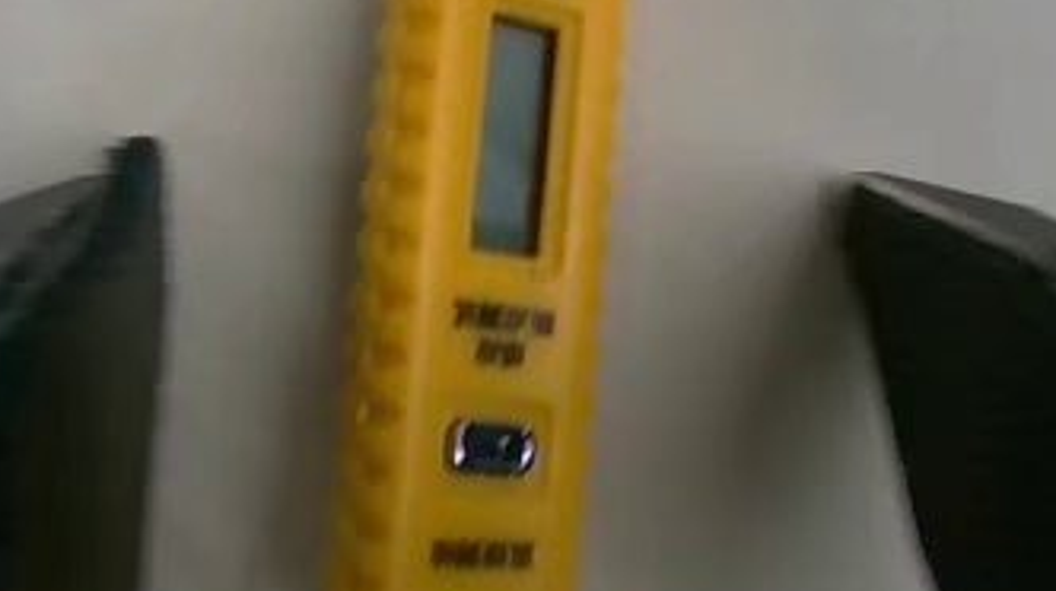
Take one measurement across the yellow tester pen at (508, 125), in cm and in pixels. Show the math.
True size ≈ 1.8 cm
Endpoints: (375, 114), (613, 134)
Size in the image = √((613 − 375)² + (134 − 114)²) = 239 px
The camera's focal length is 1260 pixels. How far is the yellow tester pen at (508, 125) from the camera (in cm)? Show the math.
Distance from the camera = focal length × true size ÷ size in the image = 1260 × 1.8 ÷ 239 = 9.5 cm
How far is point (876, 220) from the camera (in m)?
0.10
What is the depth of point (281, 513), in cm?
9.6
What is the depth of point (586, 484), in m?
0.10
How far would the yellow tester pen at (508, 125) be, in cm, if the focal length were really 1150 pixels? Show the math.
Distance from the camera = focal length × true size ÷ size in the image = 1150 × 1.8 ÷ 239 = 8.7 cm
